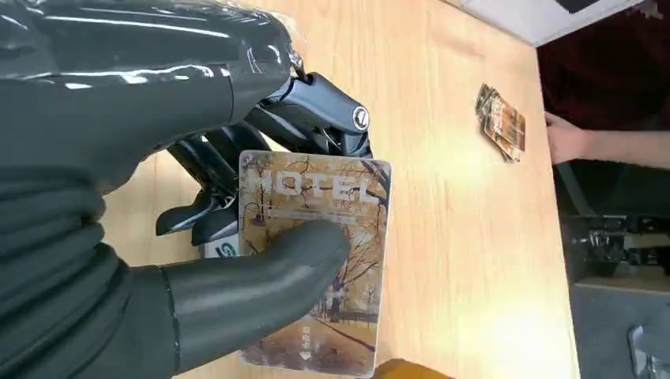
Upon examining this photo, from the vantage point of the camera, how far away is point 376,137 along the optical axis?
0.34 m

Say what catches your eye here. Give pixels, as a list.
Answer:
- hotel key card (360, 276)
